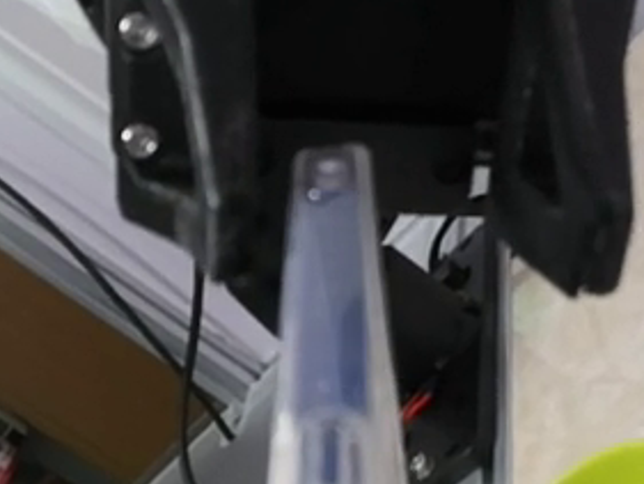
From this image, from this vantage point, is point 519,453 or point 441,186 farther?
point 519,453

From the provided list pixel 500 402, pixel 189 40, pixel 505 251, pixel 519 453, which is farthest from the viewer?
pixel 505 251

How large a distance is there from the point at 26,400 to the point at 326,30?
1659mm

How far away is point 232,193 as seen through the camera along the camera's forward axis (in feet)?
0.494

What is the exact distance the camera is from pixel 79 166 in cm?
83.6

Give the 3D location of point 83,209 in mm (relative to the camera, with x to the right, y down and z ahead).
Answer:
(-176, -24, 856)

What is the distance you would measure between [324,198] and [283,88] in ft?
0.267

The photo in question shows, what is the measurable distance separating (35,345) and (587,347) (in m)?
1.413

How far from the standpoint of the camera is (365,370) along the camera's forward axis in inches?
4.32

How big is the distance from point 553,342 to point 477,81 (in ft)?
1.088

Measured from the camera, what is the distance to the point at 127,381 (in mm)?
1844

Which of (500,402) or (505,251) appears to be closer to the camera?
(500,402)

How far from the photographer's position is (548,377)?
524 millimetres

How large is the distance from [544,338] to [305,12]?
362 millimetres

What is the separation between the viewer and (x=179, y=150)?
20.8cm

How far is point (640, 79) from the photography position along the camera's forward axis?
64.1 cm

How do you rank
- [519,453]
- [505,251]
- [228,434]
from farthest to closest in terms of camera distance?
[228,434], [505,251], [519,453]

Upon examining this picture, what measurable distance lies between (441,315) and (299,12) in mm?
391

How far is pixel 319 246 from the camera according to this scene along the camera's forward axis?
13.5cm

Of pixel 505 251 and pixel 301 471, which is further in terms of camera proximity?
pixel 505 251

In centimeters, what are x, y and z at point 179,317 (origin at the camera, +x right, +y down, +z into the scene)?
(-11.0, 5.8, 89.8)

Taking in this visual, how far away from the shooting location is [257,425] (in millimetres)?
831

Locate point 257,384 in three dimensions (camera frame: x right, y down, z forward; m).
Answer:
(-0.049, 0.109, 0.894)
